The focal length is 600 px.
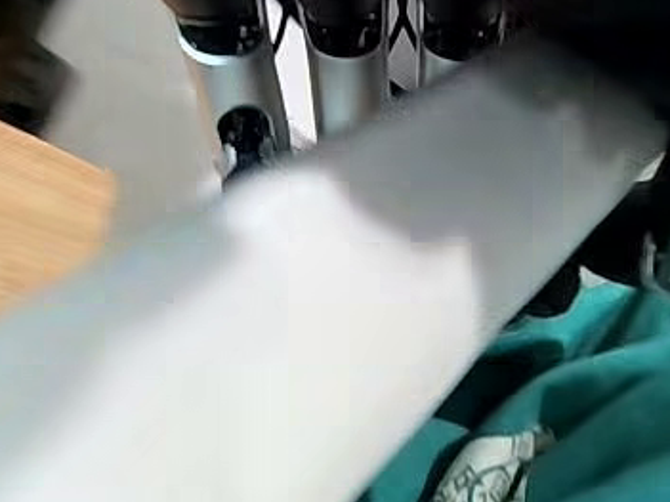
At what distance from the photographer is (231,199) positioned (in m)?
0.06

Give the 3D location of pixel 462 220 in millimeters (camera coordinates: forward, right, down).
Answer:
(66, 14, -3)

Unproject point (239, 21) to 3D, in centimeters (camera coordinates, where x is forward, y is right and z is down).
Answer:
(10.3, -1.5, -3.8)

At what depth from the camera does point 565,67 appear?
0.07 m

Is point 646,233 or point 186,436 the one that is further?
point 646,233

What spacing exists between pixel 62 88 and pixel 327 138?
0.70 meters

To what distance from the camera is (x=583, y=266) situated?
0.10 meters

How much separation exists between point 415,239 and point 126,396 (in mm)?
31

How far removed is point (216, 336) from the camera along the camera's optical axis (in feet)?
0.18

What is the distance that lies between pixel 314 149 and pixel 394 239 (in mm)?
13

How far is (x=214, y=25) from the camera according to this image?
4.05 inches

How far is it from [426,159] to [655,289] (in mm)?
62

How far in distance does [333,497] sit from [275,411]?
12 millimetres

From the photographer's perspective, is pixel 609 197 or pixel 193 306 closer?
pixel 193 306

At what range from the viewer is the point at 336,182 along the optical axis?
0.201ft

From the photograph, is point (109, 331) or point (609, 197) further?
point (609, 197)

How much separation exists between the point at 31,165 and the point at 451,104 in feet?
1.16

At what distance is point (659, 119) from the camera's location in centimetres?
7.5

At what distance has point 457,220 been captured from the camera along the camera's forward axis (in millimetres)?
65

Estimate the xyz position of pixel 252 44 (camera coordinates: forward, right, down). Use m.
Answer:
(0.112, -0.015, -0.038)

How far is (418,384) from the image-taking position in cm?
6.4
